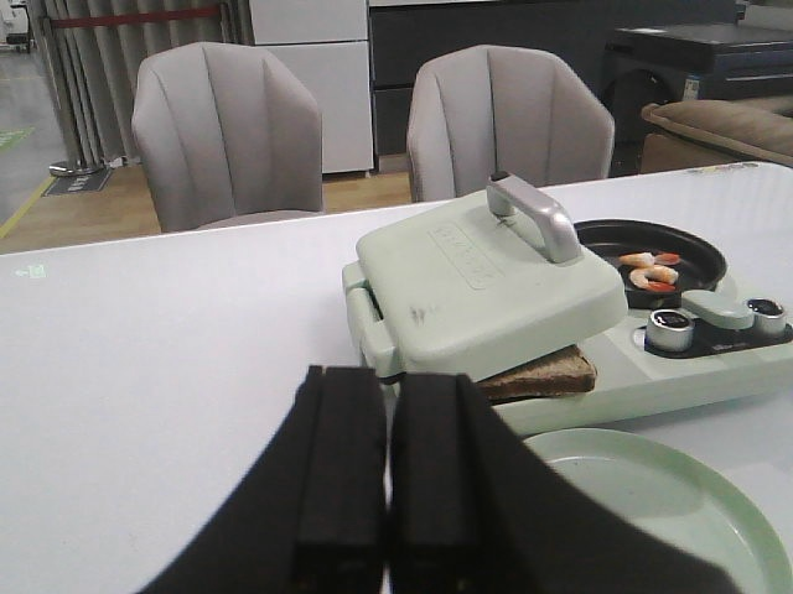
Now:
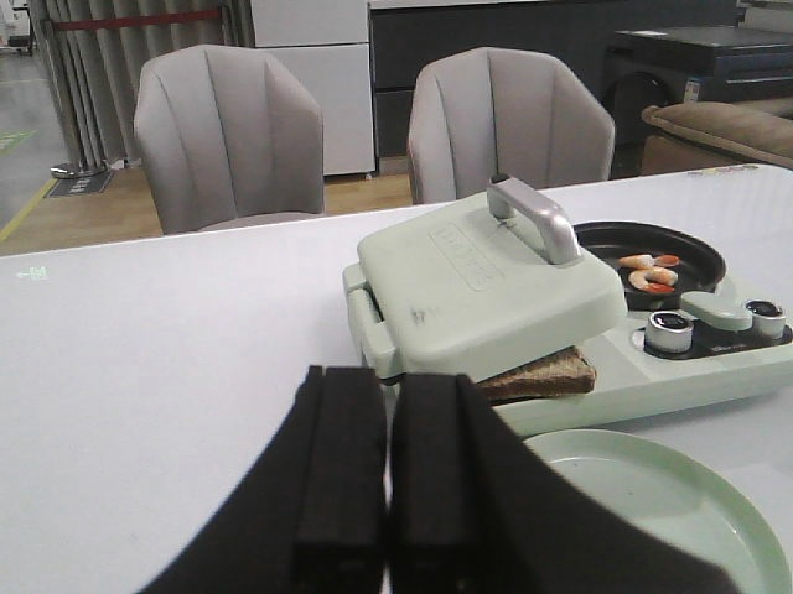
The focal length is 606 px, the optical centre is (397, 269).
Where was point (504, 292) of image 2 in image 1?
[505, 291]
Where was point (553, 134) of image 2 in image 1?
[552, 132]
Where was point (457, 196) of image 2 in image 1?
[457, 194]
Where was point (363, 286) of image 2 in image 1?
[362, 285]
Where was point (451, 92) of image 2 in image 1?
[450, 89]
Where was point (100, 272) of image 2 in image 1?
[99, 271]
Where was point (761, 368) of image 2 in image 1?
[762, 366]
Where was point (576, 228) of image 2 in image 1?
[577, 226]
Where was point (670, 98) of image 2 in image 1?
[670, 96]
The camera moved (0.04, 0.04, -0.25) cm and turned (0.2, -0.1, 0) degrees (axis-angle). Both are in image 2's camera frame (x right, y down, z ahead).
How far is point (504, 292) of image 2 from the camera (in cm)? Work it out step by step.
Match in image 1: (505, 291)
Lens distortion: small
With the camera's turn undone = (505, 291) rotated by (-0.2, 0.1, 0) degrees = (506, 293)
Parallax in x = 506 - 504 = 2 px, too small to triangulate
Depth by eye ≈ 44.1 cm
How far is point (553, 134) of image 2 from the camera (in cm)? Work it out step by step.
Match in image 1: (552, 132)
Lens distortion: small
With the camera's turn undone = (552, 132) rotated by (-0.2, 0.1, 0) degrees = (553, 134)
Parallax in x = 553 - 553 = 0 px, too small to triangulate
Depth by eye ≈ 141.9 cm
